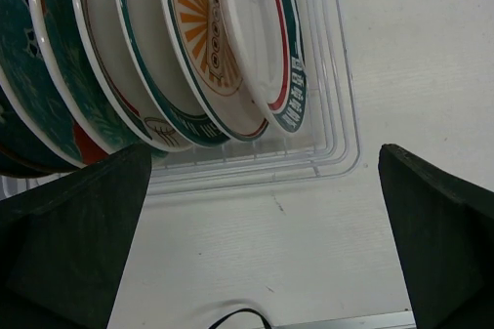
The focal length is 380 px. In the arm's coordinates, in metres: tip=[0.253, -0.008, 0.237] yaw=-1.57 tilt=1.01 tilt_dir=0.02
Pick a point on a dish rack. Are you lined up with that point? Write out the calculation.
Dish rack: pixel (324, 150)
Going straight down, the gripper lands at: (280, 155)
Gap right in the image ≈ 0.045 m
Gap up in the image ≈ 0.005 m
Image right, in the arm's axes = (cos(yaw), sin(yaw)) = (cos(-1.57), sin(-1.57)) = (0.001, -1.000)
Image up, in the arm's axes = (-sin(yaw), cos(yaw)) = (1.000, 0.001)
Move = gap right · image right + gap up · image up = 0.045 · (0.001, -1.000) + 0.005 · (1.000, 0.001) = (0.005, -0.045) m
New position = tip + move = (0.253, -0.008) + (0.005, -0.045) = (0.258, -0.053) m
Distance to move = √(0.005² + (-0.045)²) = 0.045 m
Lined up (within 0.02 m)? 0.045 ≥ 0.02, so no
